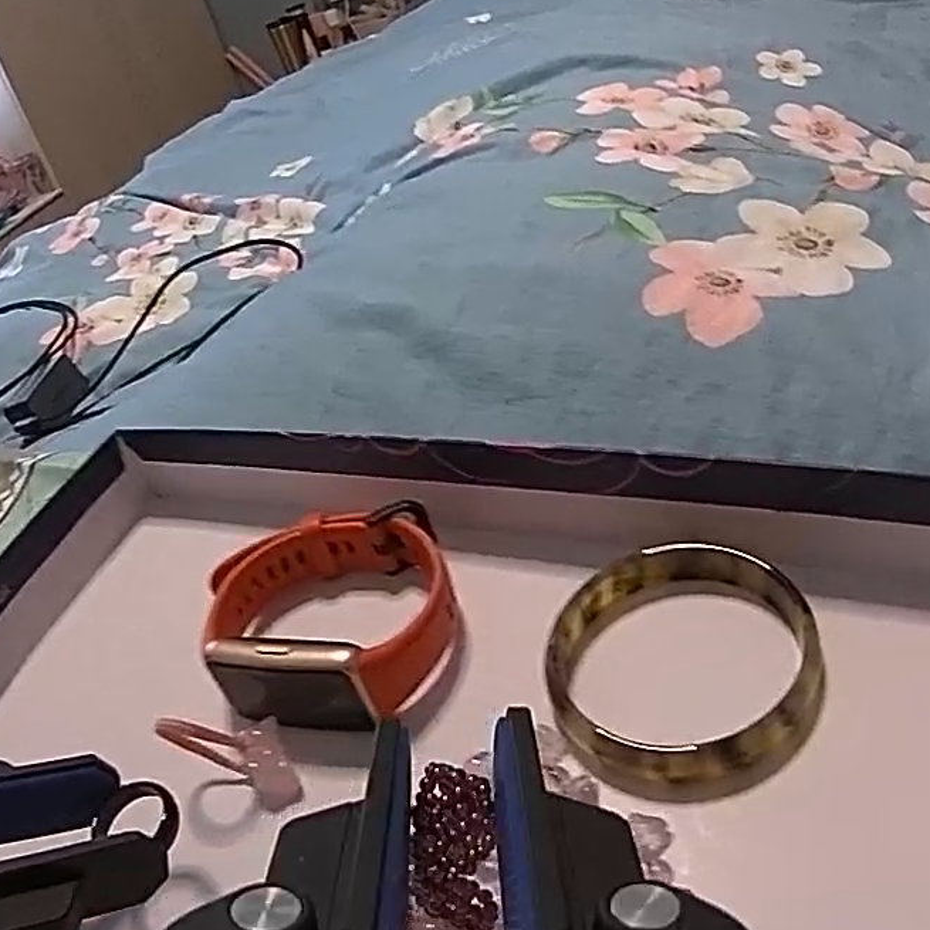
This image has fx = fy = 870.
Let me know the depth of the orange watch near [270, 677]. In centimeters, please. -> About 19.9 cm
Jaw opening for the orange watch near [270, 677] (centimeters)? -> About 6.2 cm
